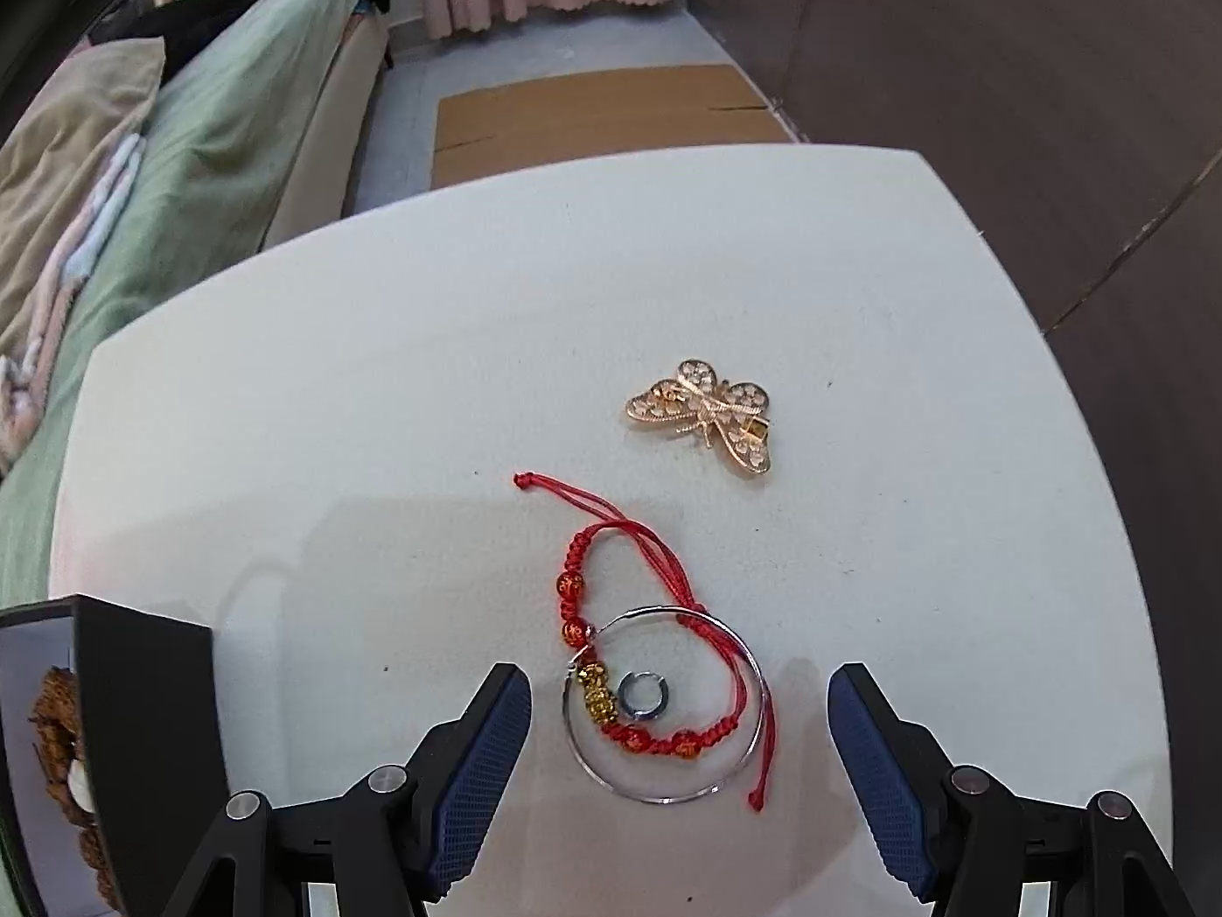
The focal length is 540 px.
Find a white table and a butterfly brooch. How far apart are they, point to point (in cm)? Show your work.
White table: pixel (408, 411), depth ~ 14.4 cm
Butterfly brooch: pixel (702, 423), depth ~ 14.5 cm
Offset across the image ~ 8.7 cm
Depth offset = 14.5 - 14.4 = 0.1 cm
Total distance = sqrt(offset across the image**2 + depth offset**2) = sqrt(8.7**2 + 0.1**2) = 8.7 cm
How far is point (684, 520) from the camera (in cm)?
14.1
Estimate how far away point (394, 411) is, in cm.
14.3
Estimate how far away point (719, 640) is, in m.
0.13
